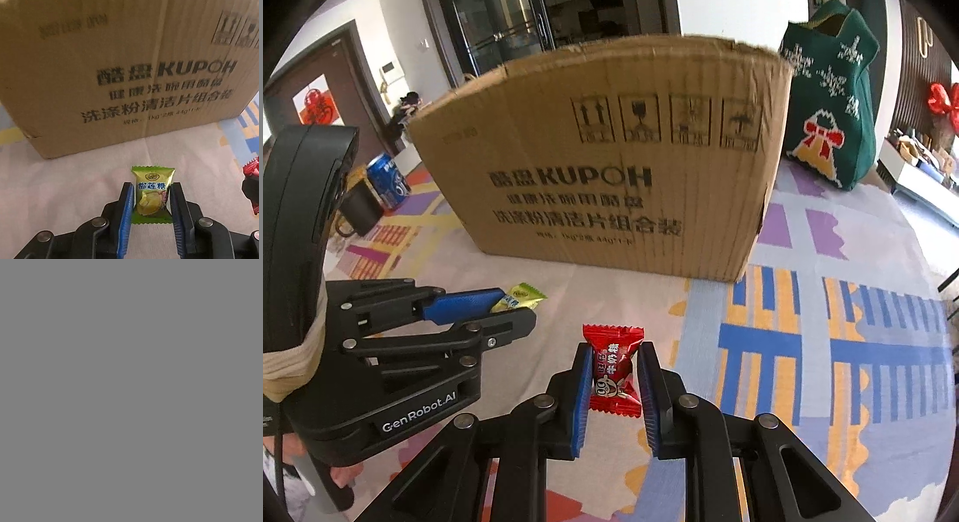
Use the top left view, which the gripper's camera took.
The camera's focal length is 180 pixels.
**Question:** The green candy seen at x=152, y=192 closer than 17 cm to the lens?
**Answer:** Yes.

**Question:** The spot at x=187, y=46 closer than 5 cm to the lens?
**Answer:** No.

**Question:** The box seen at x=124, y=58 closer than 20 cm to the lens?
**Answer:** Yes.

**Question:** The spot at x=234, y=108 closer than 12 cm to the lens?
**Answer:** No.

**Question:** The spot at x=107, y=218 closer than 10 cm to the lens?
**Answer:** Yes.

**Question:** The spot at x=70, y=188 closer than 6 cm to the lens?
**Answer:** No.

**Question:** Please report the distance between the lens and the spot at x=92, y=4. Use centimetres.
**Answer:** 6.7

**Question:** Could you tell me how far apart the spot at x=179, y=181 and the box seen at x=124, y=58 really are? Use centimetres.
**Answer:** 11.8

